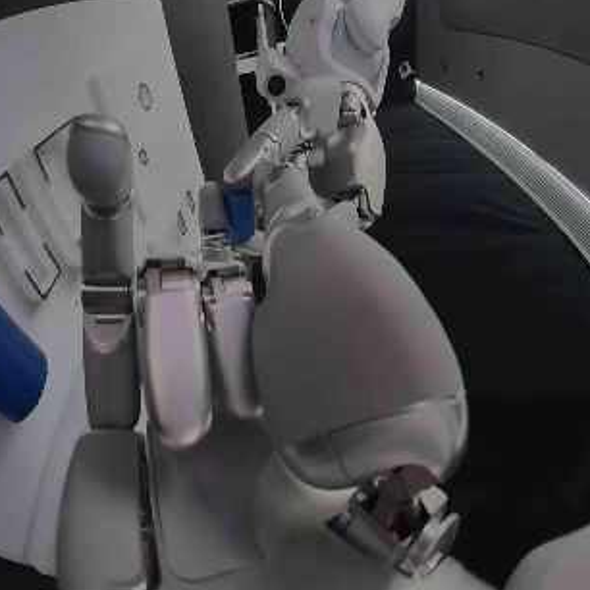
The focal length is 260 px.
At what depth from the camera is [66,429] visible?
109 mm

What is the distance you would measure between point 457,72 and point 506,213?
4.036 feet

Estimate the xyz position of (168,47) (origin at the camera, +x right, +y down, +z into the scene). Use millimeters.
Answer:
(-150, -231, 223)

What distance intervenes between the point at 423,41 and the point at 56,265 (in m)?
3.040

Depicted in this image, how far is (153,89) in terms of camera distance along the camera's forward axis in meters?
0.199

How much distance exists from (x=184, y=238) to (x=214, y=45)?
0.349 meters

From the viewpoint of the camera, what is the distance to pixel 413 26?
1.923m

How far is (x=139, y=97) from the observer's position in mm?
179

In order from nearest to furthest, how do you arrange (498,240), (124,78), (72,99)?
(72,99), (124,78), (498,240)

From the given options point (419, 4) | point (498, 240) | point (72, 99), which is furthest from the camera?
point (419, 4)

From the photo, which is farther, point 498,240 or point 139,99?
point 498,240

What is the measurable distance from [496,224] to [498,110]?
82.1cm

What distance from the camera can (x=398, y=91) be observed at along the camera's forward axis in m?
2.342

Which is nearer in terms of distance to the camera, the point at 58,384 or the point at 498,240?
the point at 58,384

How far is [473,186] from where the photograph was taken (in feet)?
4.196

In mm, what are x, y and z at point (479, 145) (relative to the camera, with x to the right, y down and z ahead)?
(1411, -825, 1530)

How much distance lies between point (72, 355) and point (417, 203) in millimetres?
1446

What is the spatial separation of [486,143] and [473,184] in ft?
1.587

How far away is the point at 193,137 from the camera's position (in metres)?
0.316

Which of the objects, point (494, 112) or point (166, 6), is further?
point (494, 112)

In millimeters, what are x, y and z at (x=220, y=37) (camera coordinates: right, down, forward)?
(-153, -425, 411)

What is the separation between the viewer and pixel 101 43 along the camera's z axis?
124 mm

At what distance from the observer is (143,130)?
190 mm
